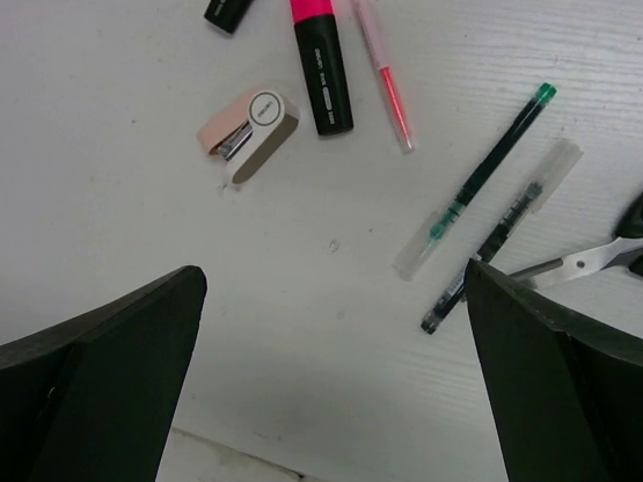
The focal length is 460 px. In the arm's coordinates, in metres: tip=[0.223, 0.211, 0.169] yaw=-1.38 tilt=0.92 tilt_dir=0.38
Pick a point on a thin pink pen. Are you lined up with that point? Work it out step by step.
Thin pink pen: pixel (364, 8)
Where the gripper would land, going straight down: (397, 250)
Error right in the image ≈ -0.016 m
Error up in the image ≈ 0.152 m
Image right, in the arm's axes = (cos(yaw), sin(yaw)) = (cos(-1.38), sin(-1.38)) = (0.190, -0.982)
Image up, in the arm's axes = (-sin(yaw), cos(yaw)) = (0.982, 0.190)
Move = error right · image right + error up · image up = -0.016 · (0.190, -0.982) + 0.152 · (0.982, 0.190) = (0.146, 0.045) m
New position = tip + move = (0.223, 0.211) + (0.146, 0.045) = (0.369, 0.256) m
Length of the move = √(0.146² + 0.045²) = 0.153 m
Lined up (within 0.02 m)? 0.153 ≥ 0.02, so no
